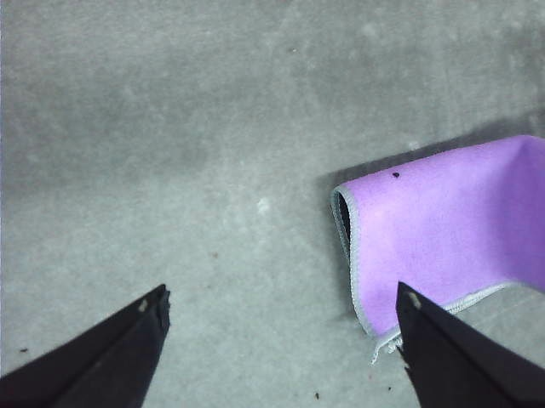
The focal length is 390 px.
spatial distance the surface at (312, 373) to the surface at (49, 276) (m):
0.178
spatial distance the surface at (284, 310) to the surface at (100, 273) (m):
0.118
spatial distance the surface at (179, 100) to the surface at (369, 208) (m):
0.137
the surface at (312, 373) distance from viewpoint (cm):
27.2
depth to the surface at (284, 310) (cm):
26.3
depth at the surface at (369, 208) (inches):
9.9
